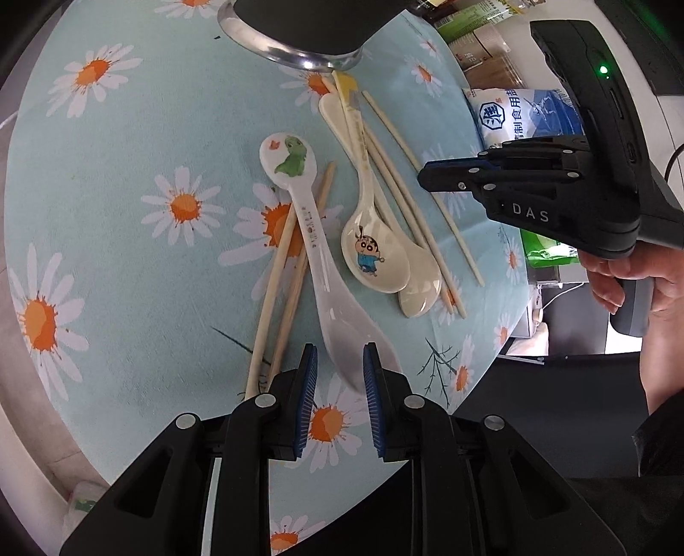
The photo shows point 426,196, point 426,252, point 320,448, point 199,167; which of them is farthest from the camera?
point 426,196

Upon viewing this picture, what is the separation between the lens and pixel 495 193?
110mm

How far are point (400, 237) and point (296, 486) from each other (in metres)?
0.163

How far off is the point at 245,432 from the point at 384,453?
40 mm

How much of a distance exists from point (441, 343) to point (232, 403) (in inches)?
6.07

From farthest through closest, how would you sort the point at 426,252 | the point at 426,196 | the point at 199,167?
the point at 426,196 > the point at 426,252 > the point at 199,167

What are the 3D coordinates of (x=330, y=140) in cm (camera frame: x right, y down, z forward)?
(-0.8, -8.6, 14.0)

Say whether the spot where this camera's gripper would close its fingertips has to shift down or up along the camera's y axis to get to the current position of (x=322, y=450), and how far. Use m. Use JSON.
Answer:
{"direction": "down", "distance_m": 0.060}

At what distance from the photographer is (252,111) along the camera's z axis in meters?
0.112

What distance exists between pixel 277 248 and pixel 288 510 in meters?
0.154

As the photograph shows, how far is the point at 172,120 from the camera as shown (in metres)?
0.089

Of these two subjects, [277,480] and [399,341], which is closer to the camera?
[277,480]

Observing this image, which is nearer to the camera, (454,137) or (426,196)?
(426,196)

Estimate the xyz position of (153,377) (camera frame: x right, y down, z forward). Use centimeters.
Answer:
(-8.1, 3.9, 8.7)

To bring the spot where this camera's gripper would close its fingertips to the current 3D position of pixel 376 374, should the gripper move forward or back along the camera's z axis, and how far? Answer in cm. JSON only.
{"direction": "back", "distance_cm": 3.5}

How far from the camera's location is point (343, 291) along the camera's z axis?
12.7 cm

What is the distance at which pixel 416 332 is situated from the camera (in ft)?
0.574

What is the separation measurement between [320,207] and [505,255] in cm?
24.9

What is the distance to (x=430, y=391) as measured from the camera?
184 mm

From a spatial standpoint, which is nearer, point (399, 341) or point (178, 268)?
point (178, 268)

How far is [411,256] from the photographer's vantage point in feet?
0.512

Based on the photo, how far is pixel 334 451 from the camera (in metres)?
0.135

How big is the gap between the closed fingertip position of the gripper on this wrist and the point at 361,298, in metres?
0.035

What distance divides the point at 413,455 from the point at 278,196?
0.401 feet

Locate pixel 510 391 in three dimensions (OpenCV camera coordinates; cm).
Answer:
(61.2, 38.5, 77.4)

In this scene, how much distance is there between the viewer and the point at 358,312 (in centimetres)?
12.9

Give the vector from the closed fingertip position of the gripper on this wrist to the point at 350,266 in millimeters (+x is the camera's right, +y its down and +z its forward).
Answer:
(4, -45, 4)
